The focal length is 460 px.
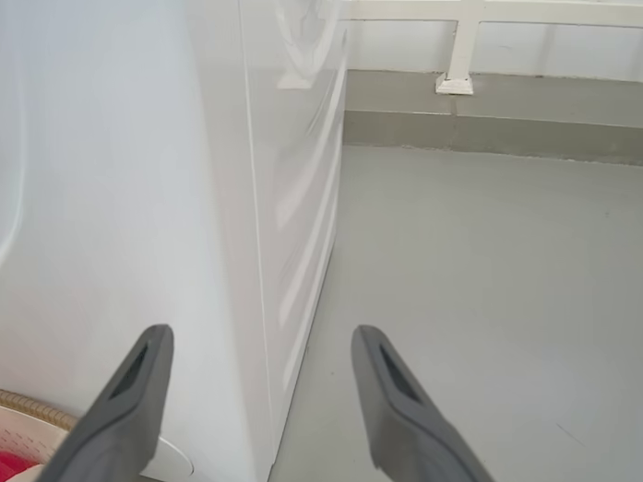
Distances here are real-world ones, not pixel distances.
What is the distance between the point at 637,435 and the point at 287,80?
53.8 centimetres

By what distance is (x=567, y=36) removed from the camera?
1.149 meters

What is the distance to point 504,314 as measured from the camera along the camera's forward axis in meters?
0.669

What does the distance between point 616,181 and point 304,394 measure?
0.786m

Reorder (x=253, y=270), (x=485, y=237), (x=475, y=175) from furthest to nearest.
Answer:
(x=475, y=175) > (x=485, y=237) > (x=253, y=270)

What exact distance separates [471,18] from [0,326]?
1.049m

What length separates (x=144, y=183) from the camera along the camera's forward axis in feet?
0.625

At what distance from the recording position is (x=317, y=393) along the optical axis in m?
0.537

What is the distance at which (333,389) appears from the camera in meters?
0.544

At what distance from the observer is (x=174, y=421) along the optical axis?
315 mm

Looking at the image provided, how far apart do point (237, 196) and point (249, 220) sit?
0.025 m

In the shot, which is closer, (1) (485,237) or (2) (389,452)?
(2) (389,452)

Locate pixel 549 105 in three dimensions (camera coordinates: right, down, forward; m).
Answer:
(0.459, -0.273, 1.051)

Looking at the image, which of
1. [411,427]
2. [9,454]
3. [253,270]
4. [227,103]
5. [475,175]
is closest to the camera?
[411,427]

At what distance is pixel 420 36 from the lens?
114.7 centimetres

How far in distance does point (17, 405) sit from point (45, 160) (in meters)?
0.260

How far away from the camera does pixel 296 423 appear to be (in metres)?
0.499

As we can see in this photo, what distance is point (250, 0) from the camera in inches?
7.80

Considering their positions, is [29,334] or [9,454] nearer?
[29,334]

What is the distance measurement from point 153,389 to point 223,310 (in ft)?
0.492

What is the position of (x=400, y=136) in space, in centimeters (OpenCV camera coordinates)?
(16.2, -21.9, 104.9)

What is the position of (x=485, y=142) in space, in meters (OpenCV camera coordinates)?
(0.330, -0.198, 1.030)

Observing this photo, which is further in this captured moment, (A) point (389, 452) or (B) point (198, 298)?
(B) point (198, 298)
